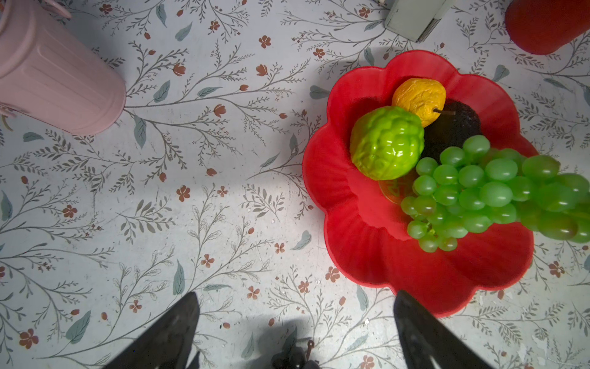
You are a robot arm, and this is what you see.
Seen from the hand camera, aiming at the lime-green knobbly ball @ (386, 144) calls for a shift up.
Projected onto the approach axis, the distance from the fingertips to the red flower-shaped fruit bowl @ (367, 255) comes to 0.105 m.
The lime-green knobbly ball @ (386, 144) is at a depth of 0.195 m.
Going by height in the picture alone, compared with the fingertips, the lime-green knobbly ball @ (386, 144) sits higher.
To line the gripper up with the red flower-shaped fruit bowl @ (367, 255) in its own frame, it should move 0.079 m to the right and 0.076 m down.
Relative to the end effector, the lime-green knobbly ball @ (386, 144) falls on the right.
